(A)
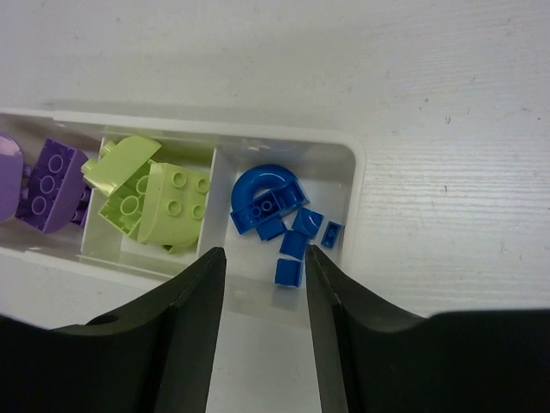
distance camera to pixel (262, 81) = 10.0 in
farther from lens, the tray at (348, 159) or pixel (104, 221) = pixel (104, 221)
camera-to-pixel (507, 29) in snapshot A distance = 8.4 in
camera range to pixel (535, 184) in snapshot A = 7.9 in
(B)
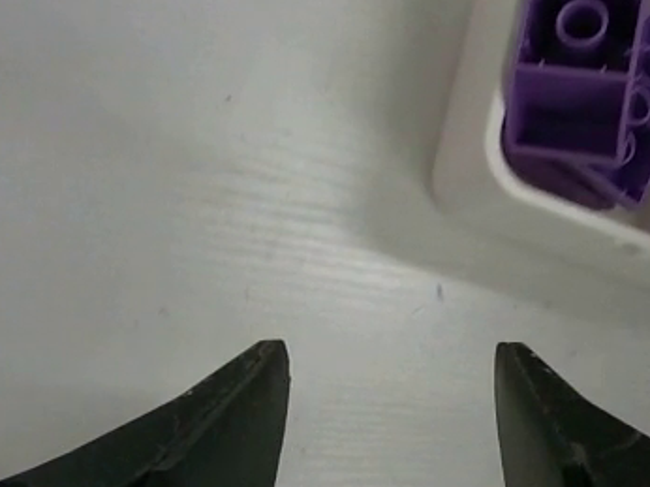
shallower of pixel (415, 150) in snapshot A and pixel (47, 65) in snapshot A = pixel (415, 150) in snapshot A
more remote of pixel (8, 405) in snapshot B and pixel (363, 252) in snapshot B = pixel (363, 252) in snapshot B
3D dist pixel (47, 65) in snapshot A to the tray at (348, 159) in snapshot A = 11.7 in
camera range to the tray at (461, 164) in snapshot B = 8.6 in
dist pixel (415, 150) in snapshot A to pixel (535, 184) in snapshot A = 2.8 in
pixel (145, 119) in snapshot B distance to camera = 9.0 in
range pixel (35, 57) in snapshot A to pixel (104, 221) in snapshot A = 7.7 in
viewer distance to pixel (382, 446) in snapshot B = 9.2 in
